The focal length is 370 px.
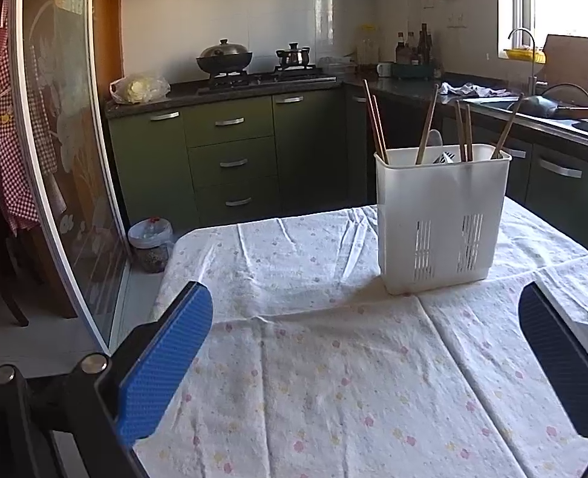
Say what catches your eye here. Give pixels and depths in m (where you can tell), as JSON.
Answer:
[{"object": "white slotted utensil holder", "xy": [441, 216], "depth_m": 0.367}, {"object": "pale spoon", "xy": [434, 141]}, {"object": "floral cloth", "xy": [343, 416], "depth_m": 0.287}]

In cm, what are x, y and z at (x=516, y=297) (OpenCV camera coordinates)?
(25.3, 7.7, 37.4)

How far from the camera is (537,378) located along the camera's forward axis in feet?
0.895

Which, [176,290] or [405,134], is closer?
[176,290]

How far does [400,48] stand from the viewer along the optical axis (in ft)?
6.158

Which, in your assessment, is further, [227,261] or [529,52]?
[529,52]

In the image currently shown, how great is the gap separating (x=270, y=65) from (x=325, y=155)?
0.767 m

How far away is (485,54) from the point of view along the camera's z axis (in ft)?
4.825

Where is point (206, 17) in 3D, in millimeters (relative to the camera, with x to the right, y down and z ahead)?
(-608, -1337, 1998)

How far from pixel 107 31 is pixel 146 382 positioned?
2.221m

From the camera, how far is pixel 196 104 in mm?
1734

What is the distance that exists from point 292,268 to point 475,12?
1.716 metres

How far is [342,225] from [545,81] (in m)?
1.176

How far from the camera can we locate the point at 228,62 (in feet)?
6.025

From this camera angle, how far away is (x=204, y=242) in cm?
57.8

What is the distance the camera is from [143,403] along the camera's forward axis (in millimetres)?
79

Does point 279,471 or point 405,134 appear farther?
point 405,134

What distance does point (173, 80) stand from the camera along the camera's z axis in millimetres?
2130
